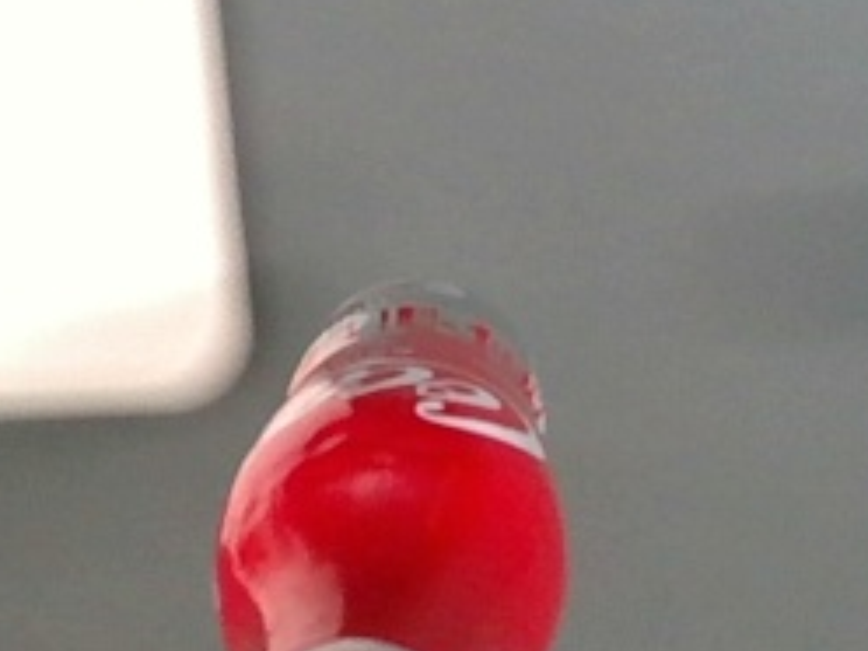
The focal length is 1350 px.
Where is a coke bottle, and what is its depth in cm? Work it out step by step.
Pixel: (390, 565)
Endpoints: (225, 634), (546, 650)
Size in the image = sqrt((546 - 225)^2 + (650 - 634)^2) = 321 px
Actual size ≈ 3.9 cm
Depth = focal length * actual size / size in the image = 1350 * 3.9 / 321 = 16.4 cm
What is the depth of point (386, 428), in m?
0.17
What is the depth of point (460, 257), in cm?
48.5
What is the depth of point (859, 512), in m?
0.52
